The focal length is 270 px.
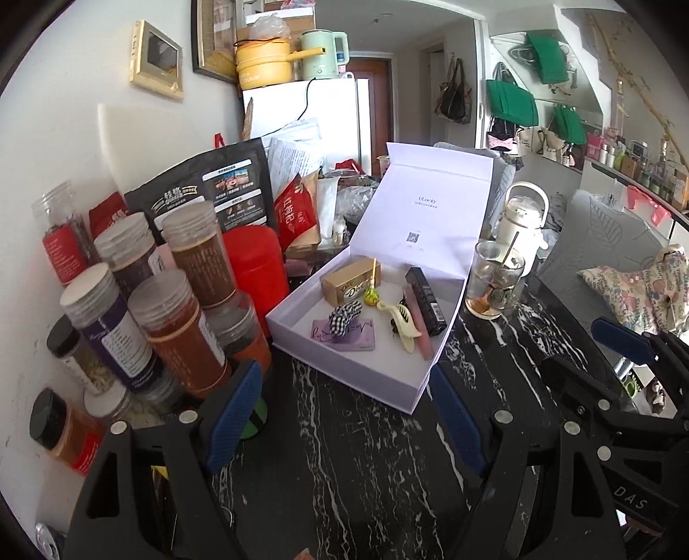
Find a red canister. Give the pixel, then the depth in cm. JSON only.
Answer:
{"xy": [258, 267], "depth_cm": 32.2}

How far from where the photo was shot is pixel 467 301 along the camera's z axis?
0.416m

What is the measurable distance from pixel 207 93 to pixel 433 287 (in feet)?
2.936

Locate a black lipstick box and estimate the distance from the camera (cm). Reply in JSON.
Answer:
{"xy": [426, 300], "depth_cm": 38.4}

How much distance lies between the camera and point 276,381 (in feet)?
1.094

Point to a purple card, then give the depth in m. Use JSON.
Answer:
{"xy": [345, 338], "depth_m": 0.362}

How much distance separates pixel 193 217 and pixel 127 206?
0.187 meters

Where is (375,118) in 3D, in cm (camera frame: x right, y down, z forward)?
(48.8, -259.6, 333.0)

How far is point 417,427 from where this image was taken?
0.272 metres

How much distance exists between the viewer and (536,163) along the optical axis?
1.707m

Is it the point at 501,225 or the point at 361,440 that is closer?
the point at 361,440

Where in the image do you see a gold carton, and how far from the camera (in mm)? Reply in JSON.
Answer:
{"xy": [347, 282], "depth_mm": 419}

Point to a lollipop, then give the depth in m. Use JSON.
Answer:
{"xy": [370, 297], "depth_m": 0.422}

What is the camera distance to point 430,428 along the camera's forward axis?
10.51 inches

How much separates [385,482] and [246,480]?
151mm

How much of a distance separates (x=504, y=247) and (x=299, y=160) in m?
0.481

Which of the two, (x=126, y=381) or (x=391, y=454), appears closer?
(x=126, y=381)

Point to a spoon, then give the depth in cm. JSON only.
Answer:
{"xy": [495, 280], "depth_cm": 34.3}

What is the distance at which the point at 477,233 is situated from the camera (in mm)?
407

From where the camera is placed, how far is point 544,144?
1.592 metres

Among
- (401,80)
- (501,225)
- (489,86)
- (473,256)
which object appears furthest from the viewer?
(401,80)

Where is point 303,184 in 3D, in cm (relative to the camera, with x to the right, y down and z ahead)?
(-7.8, -21.1, 48.7)

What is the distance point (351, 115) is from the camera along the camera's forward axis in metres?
0.918
